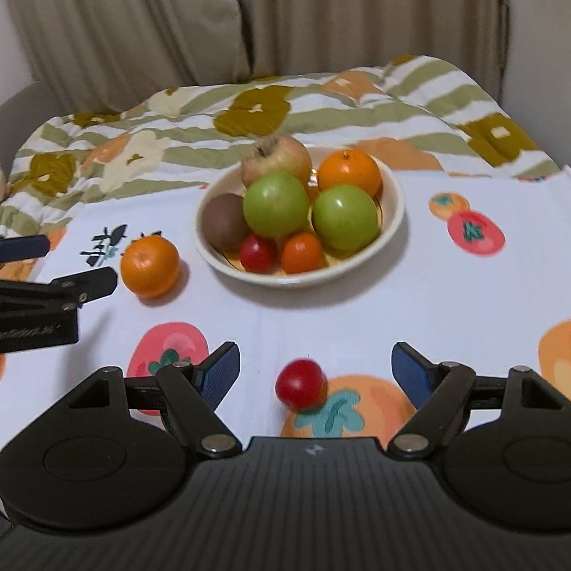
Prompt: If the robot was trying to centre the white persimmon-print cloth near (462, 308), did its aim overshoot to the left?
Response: yes

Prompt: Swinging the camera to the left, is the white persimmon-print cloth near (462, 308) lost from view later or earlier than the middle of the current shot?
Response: earlier

